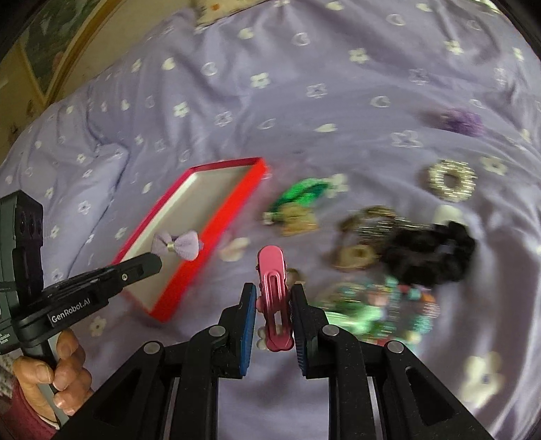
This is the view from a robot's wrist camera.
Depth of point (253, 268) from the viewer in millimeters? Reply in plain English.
I'd say 225 mm.
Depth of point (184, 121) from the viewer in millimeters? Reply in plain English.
I'd say 535 mm.
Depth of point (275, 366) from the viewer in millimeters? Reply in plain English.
I'd say 137 mm.
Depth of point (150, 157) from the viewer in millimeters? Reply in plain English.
I'd say 605 mm.
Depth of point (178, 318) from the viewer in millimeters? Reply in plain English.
I'd say 214 mm.
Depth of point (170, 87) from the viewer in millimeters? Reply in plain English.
I'd say 486 mm.
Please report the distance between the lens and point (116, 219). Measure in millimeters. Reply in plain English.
That's 514 mm.
